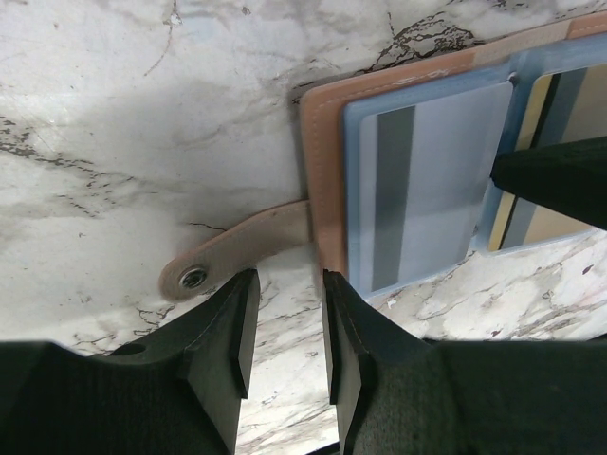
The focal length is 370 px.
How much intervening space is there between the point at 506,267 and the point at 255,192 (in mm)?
172

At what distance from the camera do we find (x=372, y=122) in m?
0.113

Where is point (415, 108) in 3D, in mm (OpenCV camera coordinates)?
(34, -38, 115)

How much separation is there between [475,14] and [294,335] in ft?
0.501

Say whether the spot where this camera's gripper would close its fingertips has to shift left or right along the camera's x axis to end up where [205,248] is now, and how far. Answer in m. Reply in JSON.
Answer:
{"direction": "left", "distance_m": 0.029}

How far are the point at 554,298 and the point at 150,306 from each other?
0.935 ft

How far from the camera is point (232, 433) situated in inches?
4.29

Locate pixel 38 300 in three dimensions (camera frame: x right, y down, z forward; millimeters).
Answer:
(-90, 23, 124)

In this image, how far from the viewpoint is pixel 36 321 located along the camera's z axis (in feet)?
0.422

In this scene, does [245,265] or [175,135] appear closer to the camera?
[175,135]

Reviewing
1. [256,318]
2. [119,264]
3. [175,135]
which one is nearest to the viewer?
[175,135]

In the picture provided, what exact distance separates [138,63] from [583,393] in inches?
4.11

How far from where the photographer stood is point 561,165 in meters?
0.125

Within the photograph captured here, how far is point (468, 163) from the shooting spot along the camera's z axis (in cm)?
13.7

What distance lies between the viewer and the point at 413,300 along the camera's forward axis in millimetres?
208

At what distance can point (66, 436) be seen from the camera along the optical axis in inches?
1.60

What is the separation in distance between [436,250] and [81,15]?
148 millimetres

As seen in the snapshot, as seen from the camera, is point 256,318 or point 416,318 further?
point 416,318

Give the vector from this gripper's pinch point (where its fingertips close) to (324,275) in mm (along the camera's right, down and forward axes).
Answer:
(14, -3, -10)

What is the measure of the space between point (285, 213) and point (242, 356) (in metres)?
0.051

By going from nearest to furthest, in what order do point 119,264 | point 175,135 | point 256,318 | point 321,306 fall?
1. point 175,135
2. point 119,264
3. point 256,318
4. point 321,306

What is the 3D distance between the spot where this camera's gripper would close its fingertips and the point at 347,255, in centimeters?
2.5

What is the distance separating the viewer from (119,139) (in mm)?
101

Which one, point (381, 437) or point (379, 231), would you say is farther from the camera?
point (379, 231)

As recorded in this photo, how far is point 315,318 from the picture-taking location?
18.6cm

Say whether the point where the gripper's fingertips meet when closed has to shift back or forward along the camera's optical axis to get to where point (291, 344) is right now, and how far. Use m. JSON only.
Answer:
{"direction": "forward", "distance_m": 0.044}

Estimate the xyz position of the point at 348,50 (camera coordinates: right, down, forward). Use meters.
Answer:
(0.012, -0.053, 0.108)
